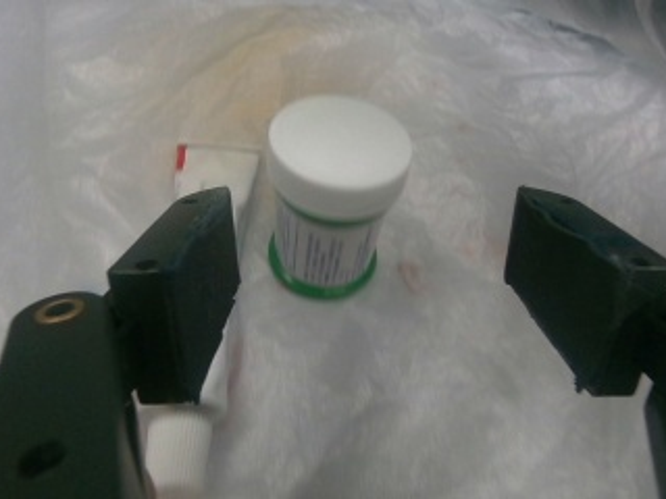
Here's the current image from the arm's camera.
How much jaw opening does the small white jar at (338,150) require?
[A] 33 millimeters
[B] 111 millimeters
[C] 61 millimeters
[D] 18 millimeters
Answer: [A] 33 millimeters
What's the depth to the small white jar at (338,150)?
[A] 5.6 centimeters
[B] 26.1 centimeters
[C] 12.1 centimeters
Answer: [C] 12.1 centimeters
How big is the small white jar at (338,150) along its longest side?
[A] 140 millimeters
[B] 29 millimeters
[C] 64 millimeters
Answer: [C] 64 millimeters
